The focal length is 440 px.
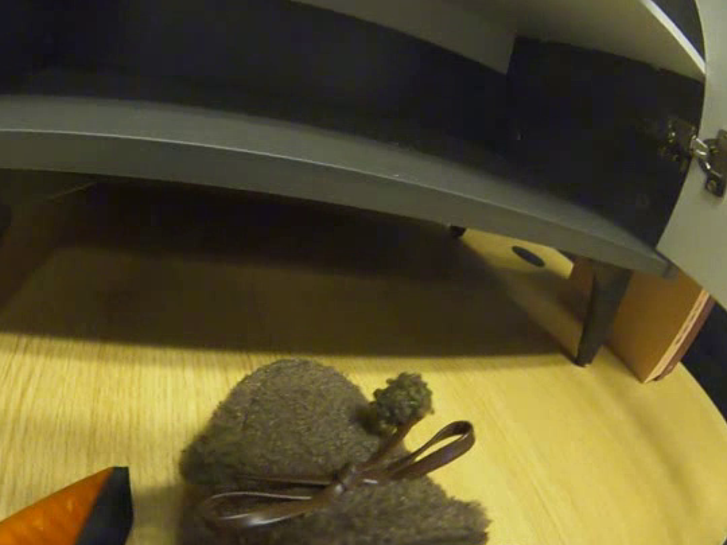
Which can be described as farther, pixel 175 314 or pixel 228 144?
pixel 175 314

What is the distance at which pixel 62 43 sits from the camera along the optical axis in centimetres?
27.2

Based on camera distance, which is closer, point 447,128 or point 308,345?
point 308,345

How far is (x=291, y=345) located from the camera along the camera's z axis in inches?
10.18

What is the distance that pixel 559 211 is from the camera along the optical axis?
27.9cm

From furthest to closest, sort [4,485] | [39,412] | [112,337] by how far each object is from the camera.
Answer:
[112,337]
[39,412]
[4,485]

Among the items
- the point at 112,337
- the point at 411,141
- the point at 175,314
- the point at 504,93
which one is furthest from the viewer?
the point at 504,93

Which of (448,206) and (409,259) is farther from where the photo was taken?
(409,259)

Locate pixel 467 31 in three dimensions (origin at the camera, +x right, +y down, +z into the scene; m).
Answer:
(0.150, -0.303, 0.418)

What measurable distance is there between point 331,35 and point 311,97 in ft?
0.263

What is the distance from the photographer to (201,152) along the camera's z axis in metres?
0.145

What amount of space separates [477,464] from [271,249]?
24.5cm

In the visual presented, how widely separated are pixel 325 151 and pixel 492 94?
15.75 inches

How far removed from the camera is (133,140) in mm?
131

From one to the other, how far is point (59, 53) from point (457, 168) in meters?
0.361

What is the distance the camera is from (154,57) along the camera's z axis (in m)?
0.325

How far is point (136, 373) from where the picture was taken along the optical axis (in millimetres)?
189

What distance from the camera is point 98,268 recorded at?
24.9 centimetres

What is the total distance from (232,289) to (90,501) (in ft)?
0.667

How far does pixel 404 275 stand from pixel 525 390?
0.162m

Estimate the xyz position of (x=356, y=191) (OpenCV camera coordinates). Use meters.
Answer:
(-0.002, -0.038, 0.181)

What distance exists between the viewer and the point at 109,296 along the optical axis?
0.754ft

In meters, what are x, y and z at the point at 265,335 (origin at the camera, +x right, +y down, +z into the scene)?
(-0.059, 0.044, 0.257)
